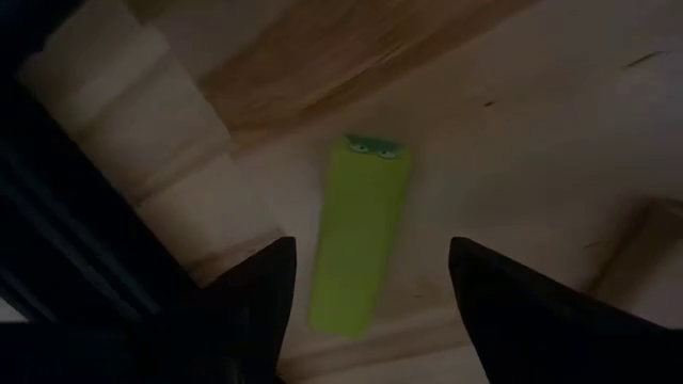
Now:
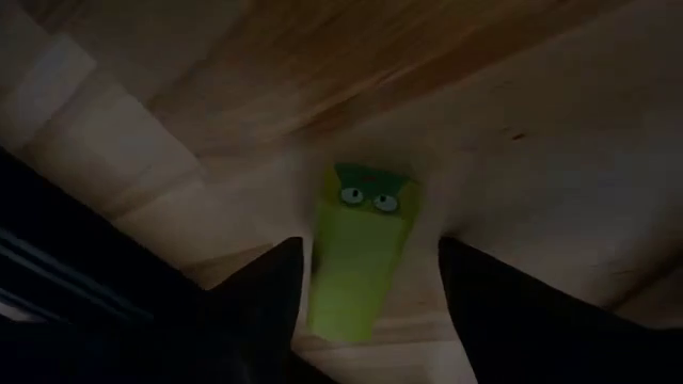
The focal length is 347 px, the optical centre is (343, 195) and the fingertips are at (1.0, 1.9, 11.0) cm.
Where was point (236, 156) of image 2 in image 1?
[263, 129]
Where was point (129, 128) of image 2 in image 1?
[178, 106]
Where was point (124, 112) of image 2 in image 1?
[178, 91]
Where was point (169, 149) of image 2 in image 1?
[207, 125]
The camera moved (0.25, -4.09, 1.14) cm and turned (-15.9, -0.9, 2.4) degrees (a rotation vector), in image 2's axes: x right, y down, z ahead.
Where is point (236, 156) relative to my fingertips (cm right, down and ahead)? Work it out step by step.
Match in image 1: (263, 129)
Lens distortion: small
Without the rotation = (263, 129) rotated by (15.9, 0.9, -2.4) degrees = (256, 25)
Shift in y = 25 − 156 = -131 px
Pixels from centre = 25 − 195 = -170 px
Depth = (focal length × move down − pixels from centre × move ahead) ÷ shift = (347 × (-4.09) − (-170) × 1.14) ÷ (-131) = (-1419.23 − (-193.8)) ÷ (-131) = -1225.43 ÷ (-131) = 9.4 cm
Right of the camera = (x − centre x) × depth ÷ focal length = (236 − 343) × 9.4 ÷ 347 = -2.9 cm
Down from the camera = (y − centre y) × depth ÷ focal length = (156 − 195) × 9.4 ÷ 347 = -1.1 cm
From the fingertips = (right, down, depth) − fingertips = (-2.9, -1.1, 9.4) − (1.0, 1.9, 11.0) = (-3.9, -3.0, -1.6) cm
Between the fingers? no
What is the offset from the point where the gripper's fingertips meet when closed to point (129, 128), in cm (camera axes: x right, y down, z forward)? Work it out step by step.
Match in image 1: (178, 106)
Lens distortion: small
Without the rotation = (178, 106) rotated by (15.9, 0.9, -2.4) degrees = (160, 2)
Shift in y = 2 − 128 = -126 px
Pixels from centre = 2 − 195 = -193 px
Depth = (focal length × move down − pixels from centre × move ahead) ÷ shift = (347 × (-4.09) − (-193) × 1.14) ÷ (-126) = (-1419.23 − (-220.02)) ÷ (-126) = -1199.21 ÷ (-126) = 9.5 cm
Right of the camera = (x − centre x) × depth ÷ focal length = (129 − 343) × 9.5 ÷ 347 = -5.9 cm
Down from the camera = (y − centre y) × depth ÷ focal length = (128 − 195) × 9.5 ÷ 347 = -1.8 cm
From the fingertips = (right, down, depth) − fingertips = (-5.9, -1.8, 9.5) − (1.0, 1.9, 11.0) = (-6.9, -3.7, -1.5) cm
Between the fingers? no
